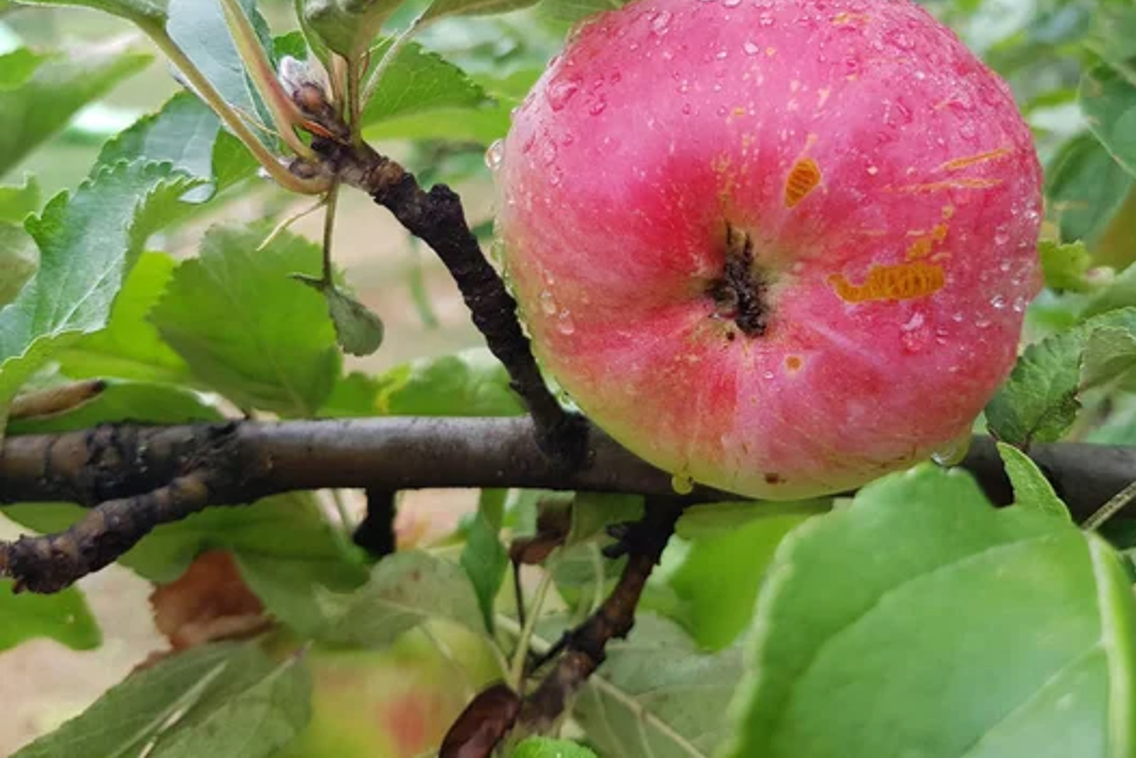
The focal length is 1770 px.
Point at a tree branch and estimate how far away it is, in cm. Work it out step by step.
Position in the image: (465, 273)
Edges: (335, 122), (586, 458)
Span in the image = sqrt((586 - 335)**2 + (458 - 122)**2) = 419 px
True span ~ 5.8 cm
Depth = focal length * true span / span in the image = 1770 * 5.8 / 419 = 24.5 cm
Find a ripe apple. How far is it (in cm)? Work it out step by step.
Position in the image: (772, 229)
Edges: (530, 96), (1009, 359)
Span in the image = sqrt((1009 - 530)**2 + (359 - 96)**2) = 546 px
True span ~ 7.3 cm
Depth = focal length * true span / span in the image = 1770 * 7.3 / 546 = 23.7 cm
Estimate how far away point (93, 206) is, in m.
0.27
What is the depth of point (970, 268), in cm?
23.2
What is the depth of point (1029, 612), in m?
0.19
